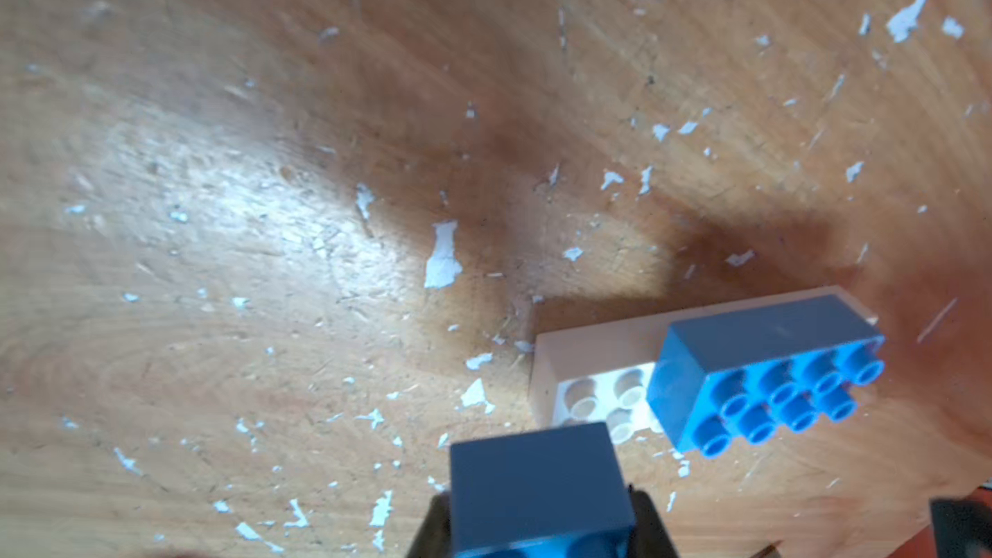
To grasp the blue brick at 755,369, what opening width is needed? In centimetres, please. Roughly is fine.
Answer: I'd estimate 3 centimetres.
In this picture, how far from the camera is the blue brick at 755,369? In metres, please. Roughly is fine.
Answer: 0.12 metres, roughly.
